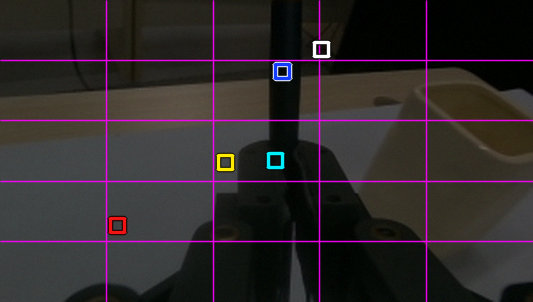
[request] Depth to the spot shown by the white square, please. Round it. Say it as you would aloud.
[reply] two hundred nineteen centimetres
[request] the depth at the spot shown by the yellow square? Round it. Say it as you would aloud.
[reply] thirty-two centimetres
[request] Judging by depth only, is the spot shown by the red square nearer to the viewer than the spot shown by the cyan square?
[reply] no
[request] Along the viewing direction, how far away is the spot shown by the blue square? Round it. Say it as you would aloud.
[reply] eight centimetres
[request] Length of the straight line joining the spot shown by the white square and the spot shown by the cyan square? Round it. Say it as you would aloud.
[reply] two hundred twenty-one centimetres
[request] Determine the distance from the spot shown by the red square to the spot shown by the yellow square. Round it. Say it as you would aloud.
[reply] eleven centimetres
